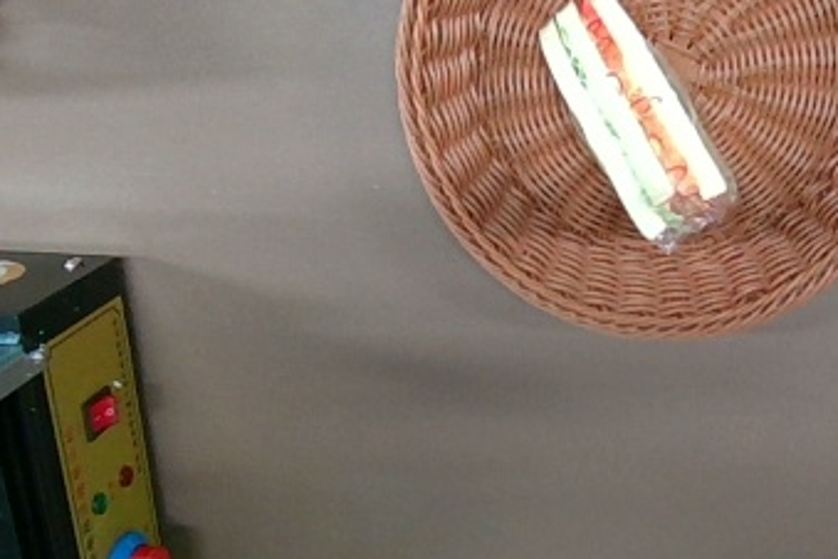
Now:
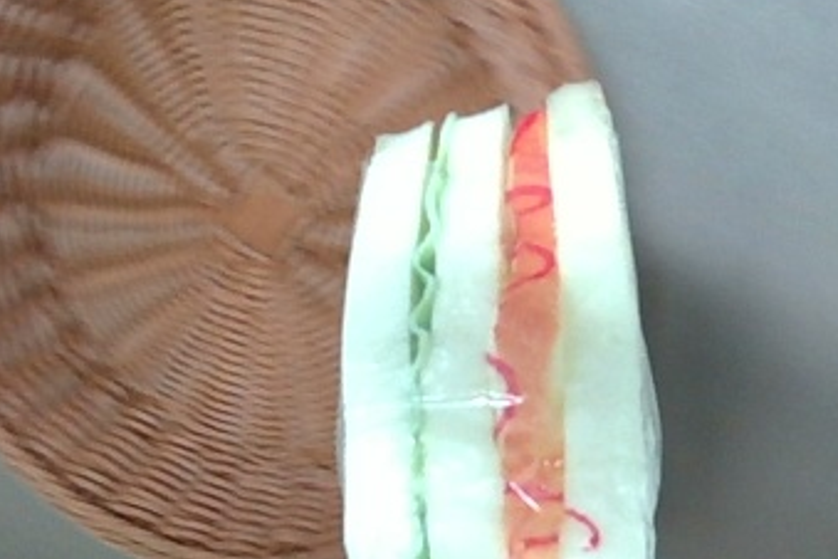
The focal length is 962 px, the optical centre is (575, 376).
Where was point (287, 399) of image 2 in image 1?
hidden
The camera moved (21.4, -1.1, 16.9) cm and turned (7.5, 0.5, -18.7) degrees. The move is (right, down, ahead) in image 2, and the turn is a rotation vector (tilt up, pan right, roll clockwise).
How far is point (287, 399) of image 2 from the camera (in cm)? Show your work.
In image 1: hidden, so can't triangulate
Depth ≈ 41.2 cm
